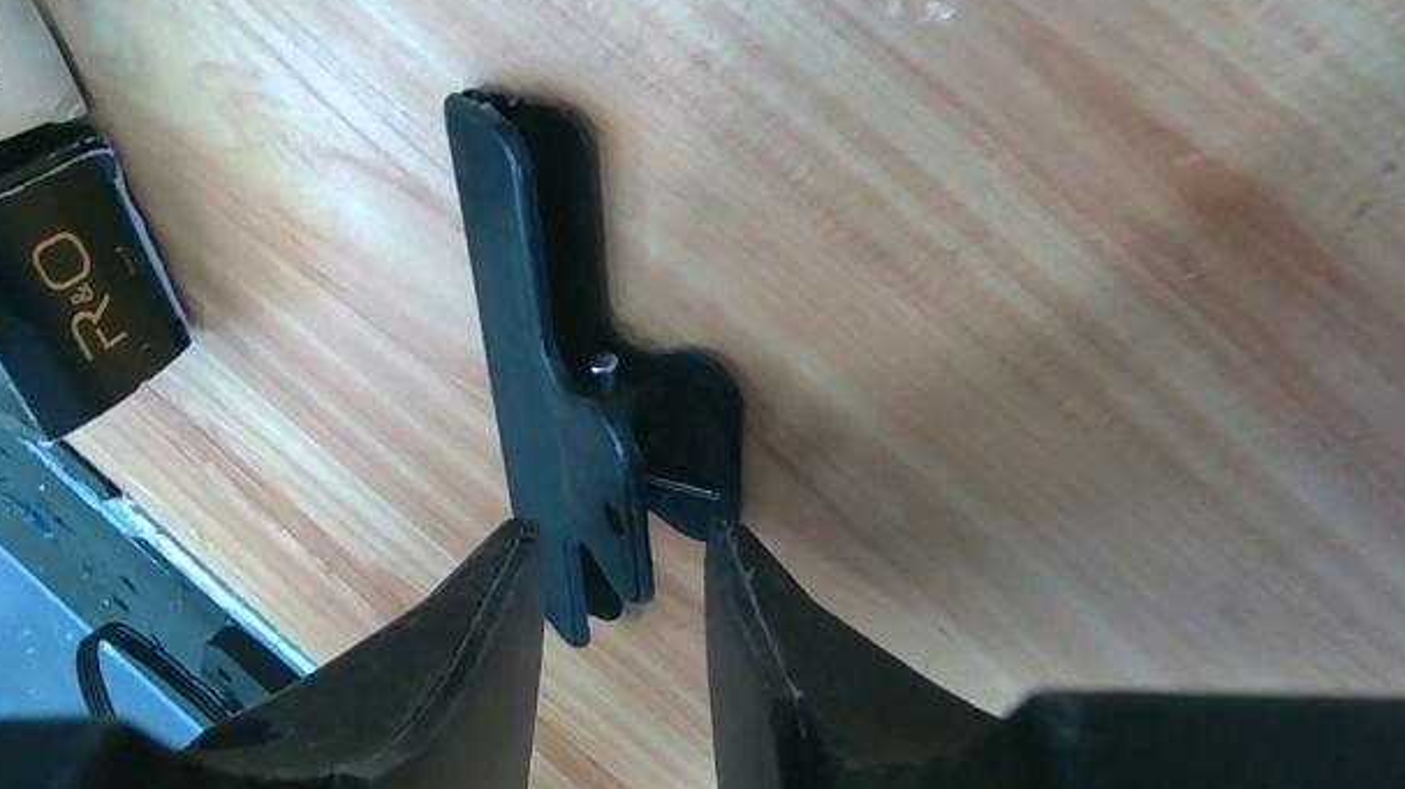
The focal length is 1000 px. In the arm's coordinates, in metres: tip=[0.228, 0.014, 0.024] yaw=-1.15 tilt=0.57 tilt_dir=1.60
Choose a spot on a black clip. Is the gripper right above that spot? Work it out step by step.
Black clip: at (614, 415)
Going straight down, the gripper lands at: (632, 522)
Gap right in the picture: about -0.003 m
Gap up in the picture: about 0.019 m
Picture right, in the arm's axes = (cos(yaw), sin(yaw)) = (cos(-1.15), sin(-1.15)) = (0.408, -0.913)
Picture up, in the arm's axes = (-sin(yaw), cos(yaw)) = (0.913, 0.408)
Move = gap right * picture right + gap up * picture up = -0.003 * (0.408, -0.913) + 0.019 * (0.913, 0.408) = (0.016, 0.010) m
Goal = tip + move = (0.228, 0.014) + (0.016, 0.010) = (0.244, 0.024) m
Length of the move = sqrt(0.016^2 + 0.010^2) = 0.019 m
Lined up (within 0.02 m)? 0.019 < 0.02, so yes
